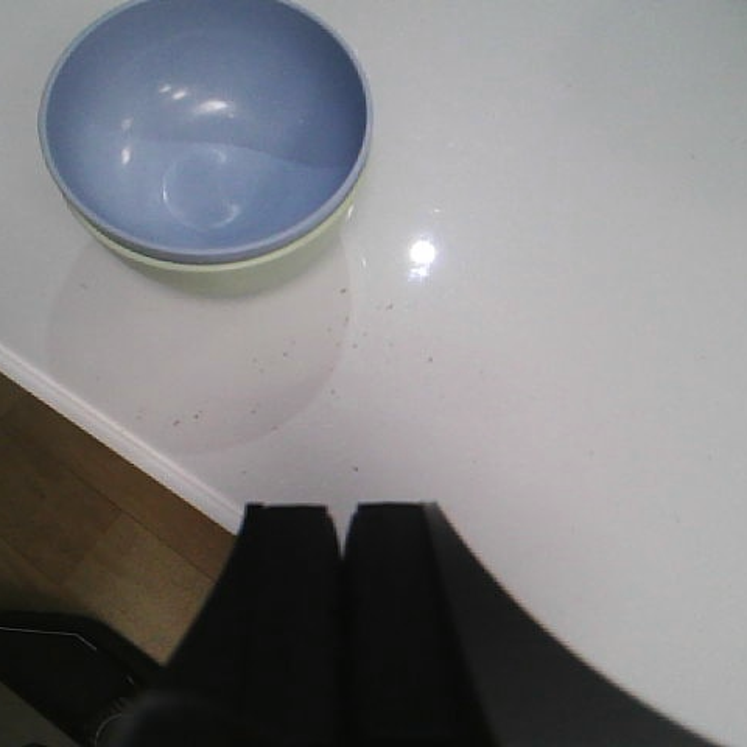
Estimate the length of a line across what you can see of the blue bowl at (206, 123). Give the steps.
True size ≈ 13.3 cm
Edge pixels: (39, 133), (369, 133)
Apparent size = 369 - 39 = 330 px
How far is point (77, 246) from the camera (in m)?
0.376
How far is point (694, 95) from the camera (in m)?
0.413
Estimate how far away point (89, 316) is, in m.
0.359
